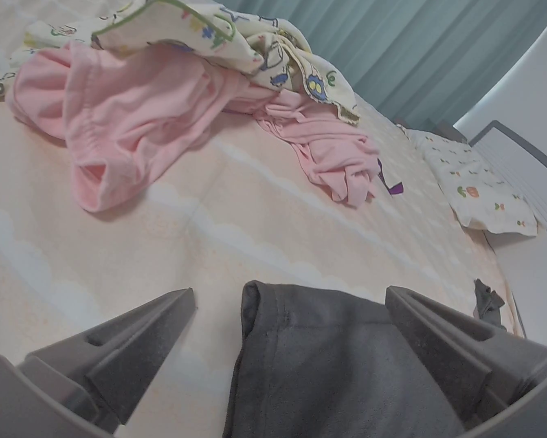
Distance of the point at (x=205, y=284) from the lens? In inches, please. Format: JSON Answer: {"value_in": 4.4}
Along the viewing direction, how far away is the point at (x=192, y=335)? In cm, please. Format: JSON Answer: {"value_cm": 9.4}
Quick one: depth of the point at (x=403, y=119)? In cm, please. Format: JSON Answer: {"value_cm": 119.3}
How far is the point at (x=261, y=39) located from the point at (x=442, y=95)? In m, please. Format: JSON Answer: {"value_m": 1.535}
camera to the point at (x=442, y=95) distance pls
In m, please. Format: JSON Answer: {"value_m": 0.984}
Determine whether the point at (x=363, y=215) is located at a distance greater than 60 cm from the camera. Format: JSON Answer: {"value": false}
